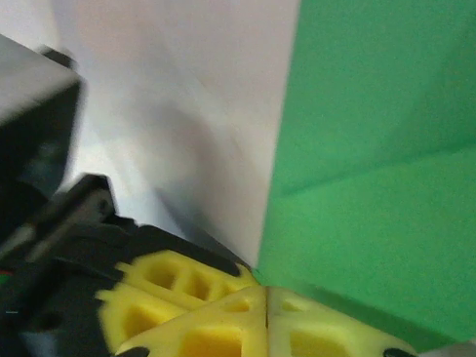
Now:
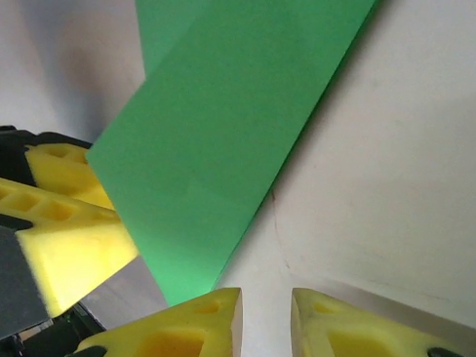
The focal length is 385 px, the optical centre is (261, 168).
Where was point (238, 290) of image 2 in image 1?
on the gripper
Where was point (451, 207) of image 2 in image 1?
out of view
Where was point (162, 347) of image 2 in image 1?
on the gripper
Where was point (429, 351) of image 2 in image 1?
on the gripper
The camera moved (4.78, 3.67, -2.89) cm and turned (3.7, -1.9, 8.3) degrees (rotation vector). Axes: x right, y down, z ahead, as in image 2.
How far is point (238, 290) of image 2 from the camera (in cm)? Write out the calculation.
Match in image 1: it moves with the camera, so can't triangulate
Depth by eye ≈ 8.8 cm
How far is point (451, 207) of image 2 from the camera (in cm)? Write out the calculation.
Match in image 1: out of view, so can't triangulate
Depth by eye ≈ 7.3 cm
